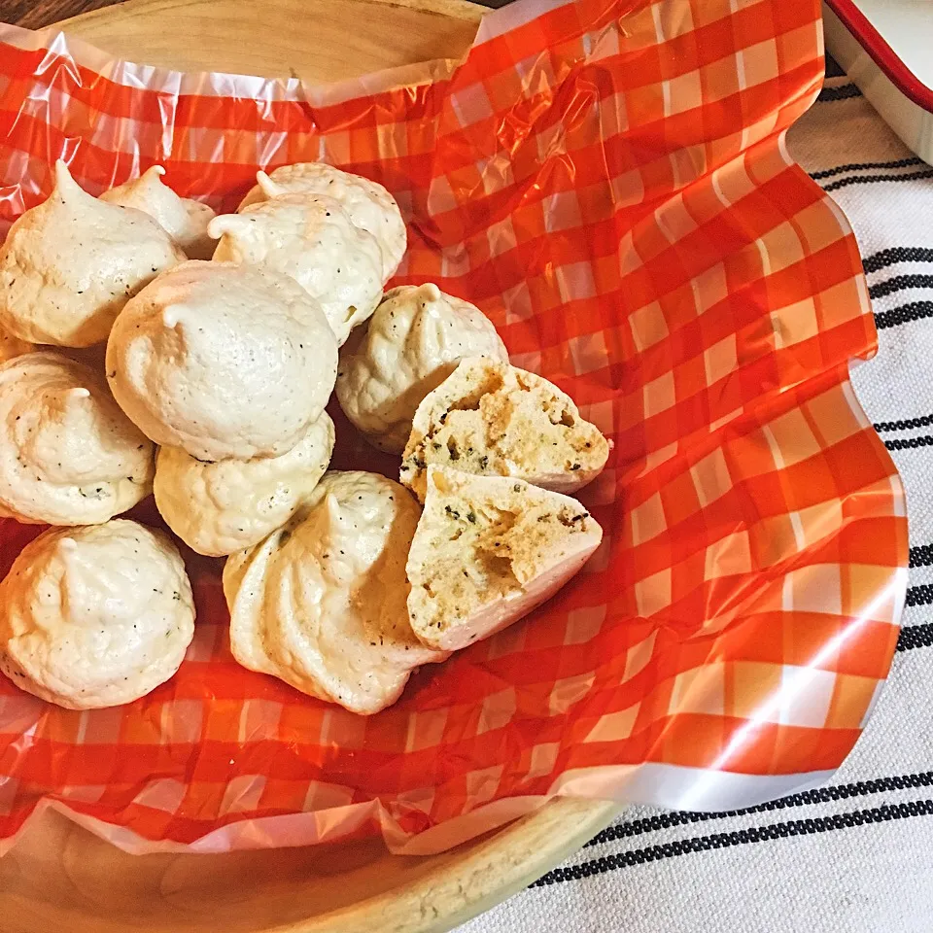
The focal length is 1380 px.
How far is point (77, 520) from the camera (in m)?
0.280
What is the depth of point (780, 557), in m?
0.256
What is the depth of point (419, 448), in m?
0.283
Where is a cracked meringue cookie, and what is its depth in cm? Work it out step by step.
Pixel: (332, 596)
Endpoints: (315, 695), (354, 471)
Apparent span = sqrt((354 - 315)^2 + (695 - 471)^2) = 227 px
Physical span: about 4.6 cm
Distance from the camera = focal length * physical span / apparent span = 1380 * 4.6 / 227 = 28.0 cm
